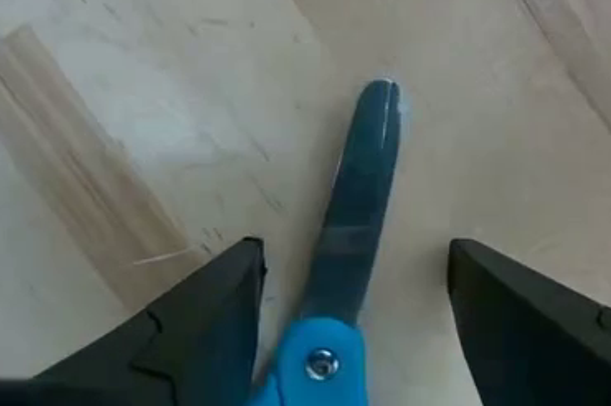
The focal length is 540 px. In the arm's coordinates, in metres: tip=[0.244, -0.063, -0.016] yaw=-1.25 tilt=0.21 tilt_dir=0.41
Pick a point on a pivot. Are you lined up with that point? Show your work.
Pivot: pixel (321, 365)
Going straight down, the gripper lands at: (366, 270)
Gap right in the picture ≈ -0.009 m
Gap up in the picture ≈ -0.017 m
Picture right, in the arm's axes = (cos(yaw), sin(yaw)) = (cos(-1.25), sin(-1.25)) = (0.315, -0.949)
Picture up, in the arm's axes = (-sin(yaw), cos(yaw)) = (0.949, 0.315)
Move = gap right × picture right + gap up × picture up = -0.009 × (0.315, -0.949) + (-0.017) × (0.949, 0.315) = (-0.019, 0.003) m
New position = tip + move = (0.244, -0.063) + (-0.019, 0.003) = (0.225, -0.060) m
Distance to move = √((-0.019)² + 0.003²) = 0.019 m
Lined up (within 0.02 m)? 0.019 < 0.02, so yes
